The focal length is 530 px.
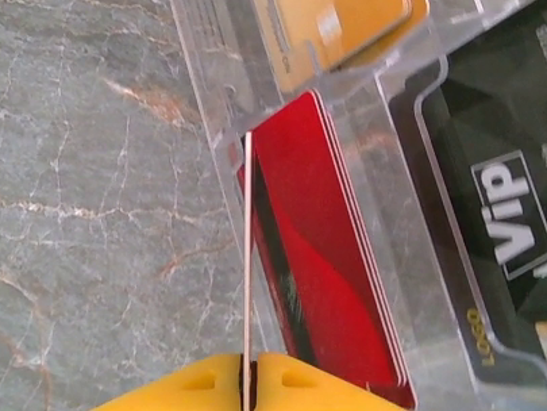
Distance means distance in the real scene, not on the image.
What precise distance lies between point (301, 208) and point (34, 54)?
0.118 metres

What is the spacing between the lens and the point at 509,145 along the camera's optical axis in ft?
0.436

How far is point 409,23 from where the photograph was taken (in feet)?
0.463

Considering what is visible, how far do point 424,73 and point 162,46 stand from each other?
102 mm

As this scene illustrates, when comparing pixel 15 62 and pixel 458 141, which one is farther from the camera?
pixel 15 62

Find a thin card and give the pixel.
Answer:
[247,269]

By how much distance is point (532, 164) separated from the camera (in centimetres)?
12.9

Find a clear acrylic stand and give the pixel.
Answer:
(200, 25)

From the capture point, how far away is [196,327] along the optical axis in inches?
7.46

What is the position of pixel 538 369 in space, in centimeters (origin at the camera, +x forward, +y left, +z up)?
(13.8, -6.6, -4.1)

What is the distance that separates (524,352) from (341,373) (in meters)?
0.052

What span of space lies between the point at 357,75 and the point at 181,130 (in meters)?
0.071

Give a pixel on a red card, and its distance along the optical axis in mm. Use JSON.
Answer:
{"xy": [328, 254], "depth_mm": 158}

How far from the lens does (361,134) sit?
0.209 meters

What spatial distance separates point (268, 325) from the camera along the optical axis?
0.633ft

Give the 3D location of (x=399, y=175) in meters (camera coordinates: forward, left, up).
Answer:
(0.210, -0.049, 0.012)

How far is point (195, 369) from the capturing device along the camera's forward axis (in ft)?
0.274

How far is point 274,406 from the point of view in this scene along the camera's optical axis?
73 millimetres

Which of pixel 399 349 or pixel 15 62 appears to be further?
pixel 15 62
